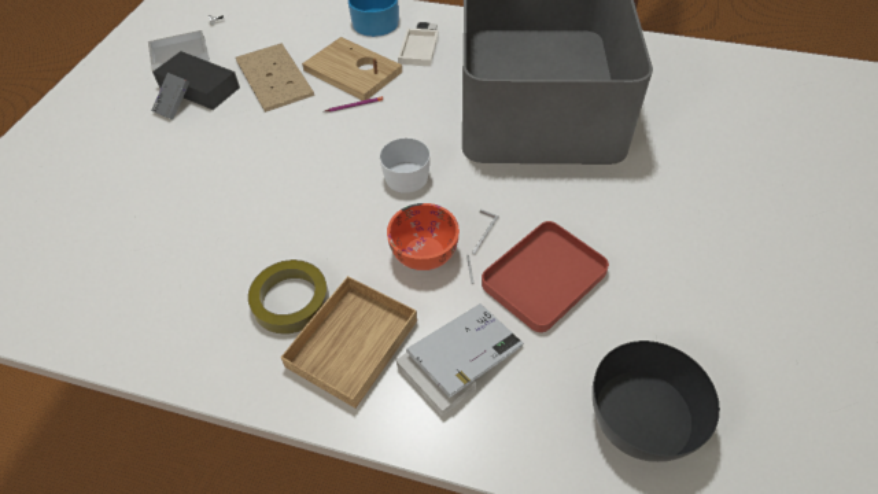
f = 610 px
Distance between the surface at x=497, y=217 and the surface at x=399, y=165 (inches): 7.7
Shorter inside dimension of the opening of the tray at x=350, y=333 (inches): 4.3
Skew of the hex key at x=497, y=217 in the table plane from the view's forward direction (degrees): 30
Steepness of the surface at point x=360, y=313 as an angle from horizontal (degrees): 0
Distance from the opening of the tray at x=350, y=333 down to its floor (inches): 1.0
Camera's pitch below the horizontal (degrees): 52
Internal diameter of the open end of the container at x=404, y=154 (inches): 3.1
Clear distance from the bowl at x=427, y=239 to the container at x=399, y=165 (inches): 2.7
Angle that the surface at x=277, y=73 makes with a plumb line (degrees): 89
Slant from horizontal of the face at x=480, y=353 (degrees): 12
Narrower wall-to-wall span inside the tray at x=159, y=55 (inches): 2.9
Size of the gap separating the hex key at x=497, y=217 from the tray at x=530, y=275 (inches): 1.5
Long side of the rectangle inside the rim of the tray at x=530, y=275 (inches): 6.0
